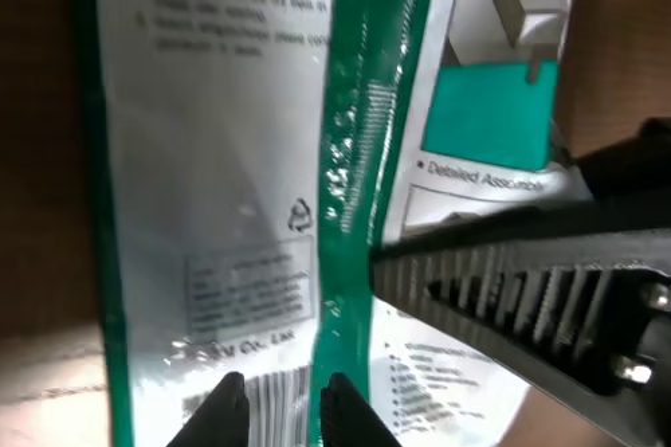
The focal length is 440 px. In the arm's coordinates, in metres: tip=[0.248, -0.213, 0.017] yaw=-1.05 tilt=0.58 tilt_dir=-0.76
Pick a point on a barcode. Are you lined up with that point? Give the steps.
Barcode: pixel (277, 402)
Where the gripper would land: (235, 353)
Offset right in the image: about 0.012 m
Offset up in the image: about -0.017 m
Image right, in the arm's axes = (cos(yaw), sin(yaw)) = (cos(-1.05), sin(-1.05)) = (0.498, -0.867)
Image up, in the arm's axes = (-sin(yaw), cos(yaw)) = (0.867, 0.498)
Move = offset right * image right + offset up * image up = 0.012 * (0.498, -0.867) + (-0.017) * (0.867, 0.498) = (-0.009, -0.019) m
Goal = tip + move = (0.248, -0.213) + (-0.009, -0.019) = (0.239, -0.232) m
Length of the move = sqrt((-0.009)^2 + (-0.019)^2) = 0.021 m
Lined up (within 0.02 m)? 0.021 >= 0.02, so no
